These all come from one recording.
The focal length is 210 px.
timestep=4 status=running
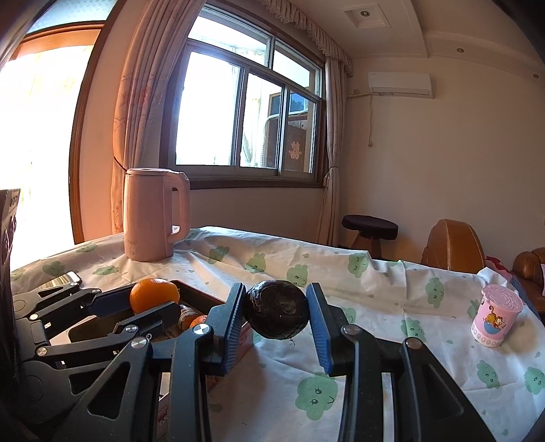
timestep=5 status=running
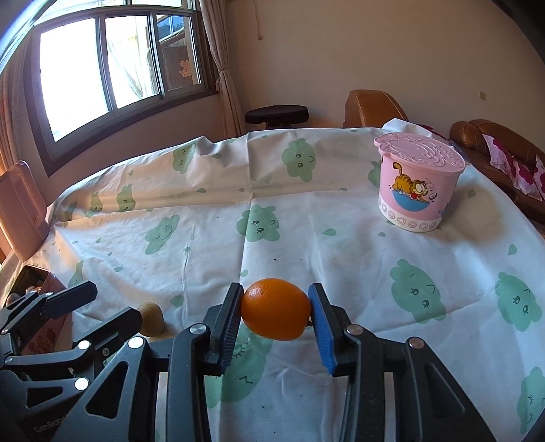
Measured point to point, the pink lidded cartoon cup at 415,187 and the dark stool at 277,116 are 178.7 cm apart.
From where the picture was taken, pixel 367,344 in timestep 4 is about 6.3 cm away.
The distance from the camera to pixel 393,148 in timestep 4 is 207.8 cm.
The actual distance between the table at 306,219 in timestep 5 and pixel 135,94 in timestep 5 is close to 175.3 cm.
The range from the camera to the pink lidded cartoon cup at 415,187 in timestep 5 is 16.3 cm.
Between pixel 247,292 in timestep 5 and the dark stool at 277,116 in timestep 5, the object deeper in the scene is the dark stool at 277,116 in timestep 5.
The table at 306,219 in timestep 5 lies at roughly 22.5 cm from the camera.
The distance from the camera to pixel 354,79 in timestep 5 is 170.3 cm.
